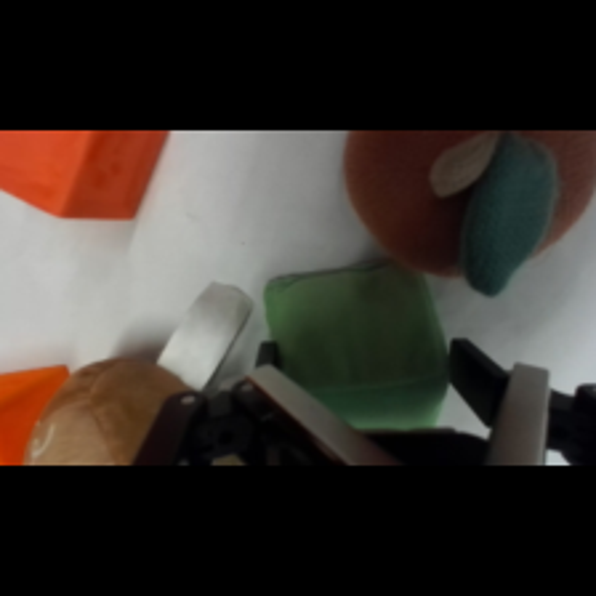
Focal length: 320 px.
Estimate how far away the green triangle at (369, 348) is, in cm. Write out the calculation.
Physical size ≈ 7.4 cm
Edges: (281, 362), (442, 337)
Size in pixels = √((442 − 281)² + (362 − 337)²) = 163 px
Distance = focal length × physical size ÷ size in pixels = 320 × 7.4 ÷ 163 = 14.5 cm
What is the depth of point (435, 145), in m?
0.093
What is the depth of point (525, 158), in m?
0.086
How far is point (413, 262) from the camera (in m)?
0.123
